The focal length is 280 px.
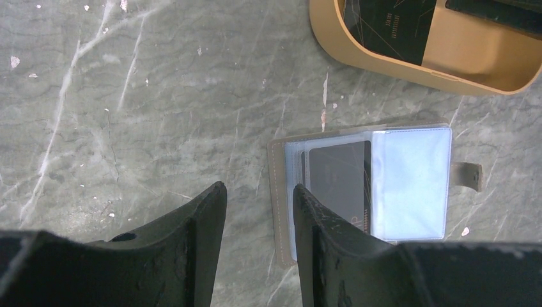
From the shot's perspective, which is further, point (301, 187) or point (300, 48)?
point (300, 48)

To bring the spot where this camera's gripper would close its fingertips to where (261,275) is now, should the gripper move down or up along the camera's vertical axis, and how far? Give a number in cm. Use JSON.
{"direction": "down", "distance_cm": 8.0}

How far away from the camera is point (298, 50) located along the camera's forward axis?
7.77 inches

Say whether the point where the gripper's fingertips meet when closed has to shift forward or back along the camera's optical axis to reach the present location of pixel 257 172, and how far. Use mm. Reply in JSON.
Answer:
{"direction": "forward", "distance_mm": 55}

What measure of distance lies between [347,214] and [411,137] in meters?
0.079

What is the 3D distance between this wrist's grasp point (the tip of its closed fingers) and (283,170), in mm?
60

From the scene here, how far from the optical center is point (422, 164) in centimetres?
21.9

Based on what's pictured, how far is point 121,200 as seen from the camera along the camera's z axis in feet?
0.592

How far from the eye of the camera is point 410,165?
21.9 centimetres

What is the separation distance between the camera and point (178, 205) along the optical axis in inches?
7.55

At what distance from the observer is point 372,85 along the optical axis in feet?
0.722

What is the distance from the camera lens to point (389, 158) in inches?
8.60

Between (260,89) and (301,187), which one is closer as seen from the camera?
(301,187)

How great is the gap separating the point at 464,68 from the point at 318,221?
0.233 meters

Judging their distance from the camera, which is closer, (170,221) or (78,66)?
(170,221)

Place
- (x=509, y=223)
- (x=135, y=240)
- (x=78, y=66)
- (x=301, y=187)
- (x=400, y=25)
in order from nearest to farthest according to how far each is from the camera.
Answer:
1. (x=135, y=240)
2. (x=301, y=187)
3. (x=78, y=66)
4. (x=400, y=25)
5. (x=509, y=223)

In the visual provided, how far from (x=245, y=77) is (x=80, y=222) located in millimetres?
143

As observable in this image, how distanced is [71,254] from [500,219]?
0.381 metres

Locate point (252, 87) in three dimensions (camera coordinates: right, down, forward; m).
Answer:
(-0.012, -0.047, 0.193)

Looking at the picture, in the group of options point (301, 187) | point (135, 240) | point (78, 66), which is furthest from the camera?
point (78, 66)

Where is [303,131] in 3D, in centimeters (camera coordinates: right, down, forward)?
(2.5, -1.8, 21.0)

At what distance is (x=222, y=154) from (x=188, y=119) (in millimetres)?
33

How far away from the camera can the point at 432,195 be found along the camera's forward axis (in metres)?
0.224

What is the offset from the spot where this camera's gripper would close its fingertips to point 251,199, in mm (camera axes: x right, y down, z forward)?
(-8, 16, 58)

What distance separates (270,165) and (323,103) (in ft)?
0.205

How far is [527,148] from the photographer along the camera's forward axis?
0.944ft

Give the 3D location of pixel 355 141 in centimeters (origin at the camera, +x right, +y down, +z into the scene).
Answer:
(6.5, -1.0, 20.8)
